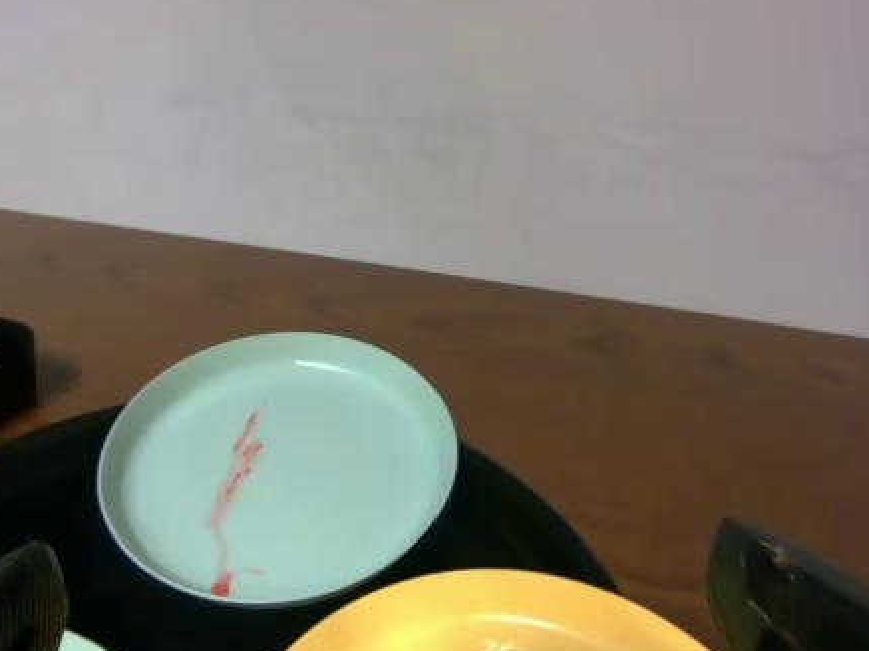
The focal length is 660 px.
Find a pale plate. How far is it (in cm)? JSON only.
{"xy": [338, 491], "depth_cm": 33.6}
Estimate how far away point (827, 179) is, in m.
0.510
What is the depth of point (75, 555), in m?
0.309
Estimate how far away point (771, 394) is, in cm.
46.6
